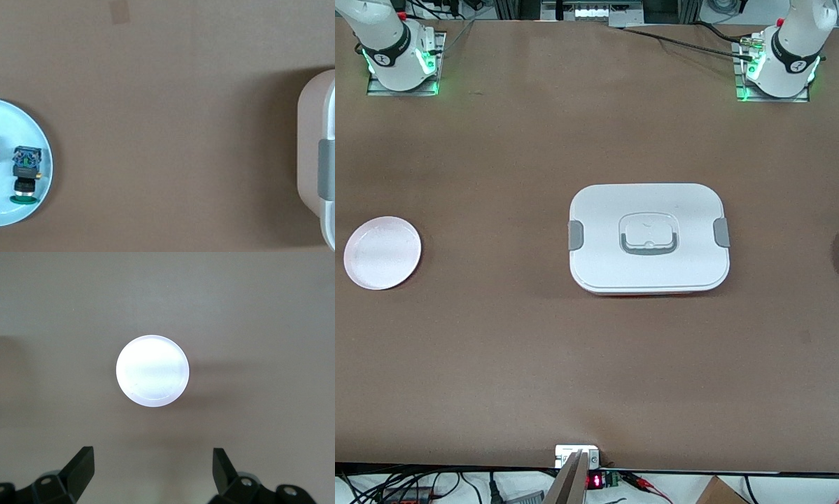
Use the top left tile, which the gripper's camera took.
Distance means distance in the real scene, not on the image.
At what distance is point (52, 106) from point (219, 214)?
28.5cm

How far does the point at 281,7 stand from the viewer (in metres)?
0.570

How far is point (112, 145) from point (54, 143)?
0.082 metres

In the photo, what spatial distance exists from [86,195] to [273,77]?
0.303 m

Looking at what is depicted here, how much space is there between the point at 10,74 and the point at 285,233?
0.456m

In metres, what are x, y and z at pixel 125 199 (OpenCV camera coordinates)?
(-0.061, 0.106, 0.573)

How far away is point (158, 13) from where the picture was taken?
551 millimetres

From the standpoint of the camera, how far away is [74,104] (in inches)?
21.68

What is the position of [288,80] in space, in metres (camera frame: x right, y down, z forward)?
(0.160, -0.059, 0.582)

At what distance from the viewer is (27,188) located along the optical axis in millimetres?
530

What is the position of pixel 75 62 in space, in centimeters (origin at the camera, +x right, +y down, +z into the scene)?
(-12.5, -8.5, 54.5)

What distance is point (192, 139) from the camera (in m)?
0.575

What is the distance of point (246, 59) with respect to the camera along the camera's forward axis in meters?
0.572

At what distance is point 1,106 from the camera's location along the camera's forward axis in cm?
53.3

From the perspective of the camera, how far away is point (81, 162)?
0.560 metres

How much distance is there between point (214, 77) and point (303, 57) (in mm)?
119

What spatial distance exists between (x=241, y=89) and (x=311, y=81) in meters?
0.086

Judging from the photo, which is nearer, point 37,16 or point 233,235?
point 37,16

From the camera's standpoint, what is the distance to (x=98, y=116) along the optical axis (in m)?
0.556

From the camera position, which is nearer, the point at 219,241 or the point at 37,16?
the point at 37,16

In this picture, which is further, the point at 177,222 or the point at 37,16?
the point at 177,222
